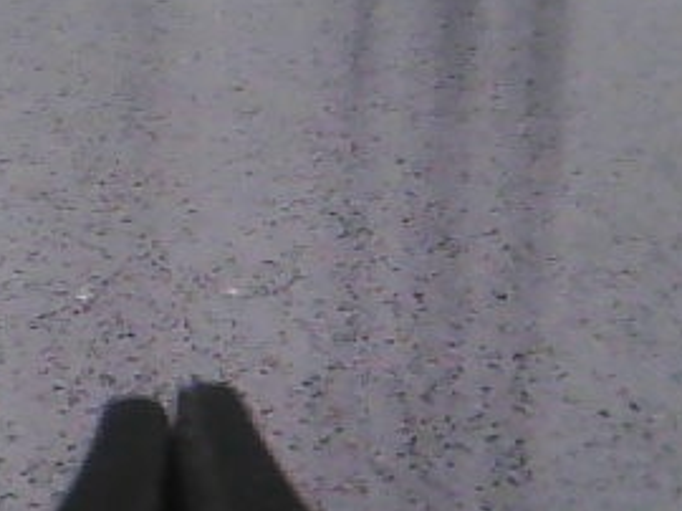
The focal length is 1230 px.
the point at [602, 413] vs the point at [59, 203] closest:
point at [602, 413]
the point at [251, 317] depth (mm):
306
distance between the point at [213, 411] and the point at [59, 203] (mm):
260
